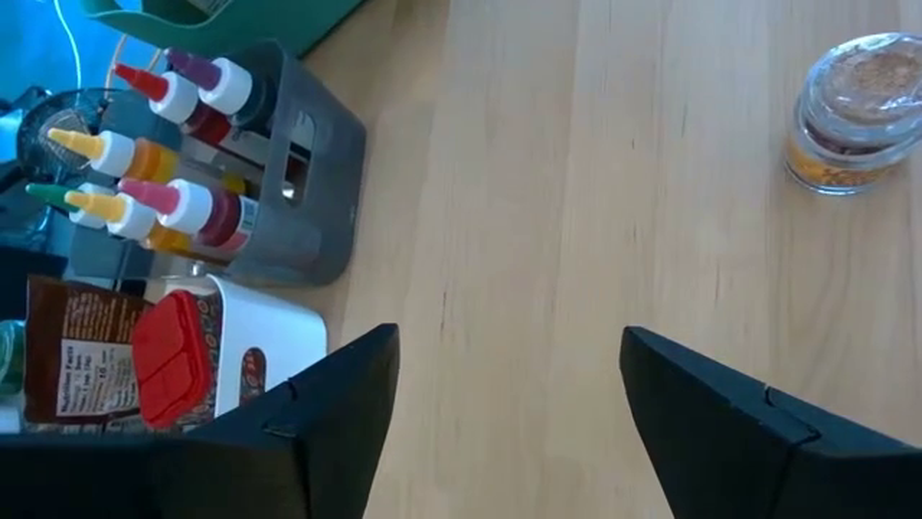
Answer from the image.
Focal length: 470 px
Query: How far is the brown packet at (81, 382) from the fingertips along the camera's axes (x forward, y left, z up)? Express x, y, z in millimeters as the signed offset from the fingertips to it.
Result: 138, 217, -45
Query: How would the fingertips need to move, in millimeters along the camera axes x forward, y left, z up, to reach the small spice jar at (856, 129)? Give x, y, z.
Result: 46, -122, 65
